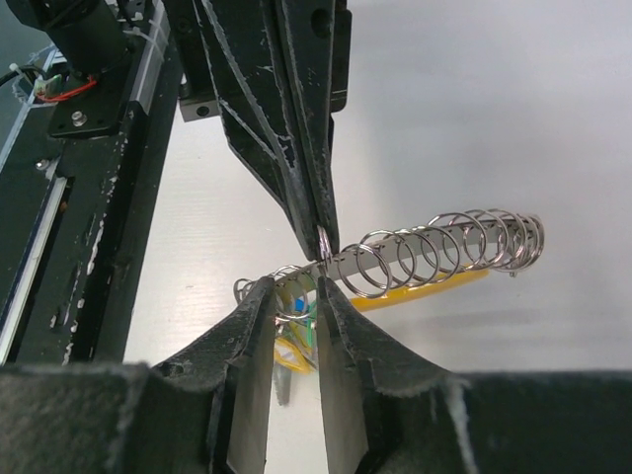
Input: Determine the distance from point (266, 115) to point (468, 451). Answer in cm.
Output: Just about 13.2 cm.
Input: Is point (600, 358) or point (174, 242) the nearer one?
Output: It's point (600, 358).
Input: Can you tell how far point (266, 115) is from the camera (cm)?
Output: Roughly 14.6 cm.
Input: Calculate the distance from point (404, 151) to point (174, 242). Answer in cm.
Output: Close to 19.1 cm.
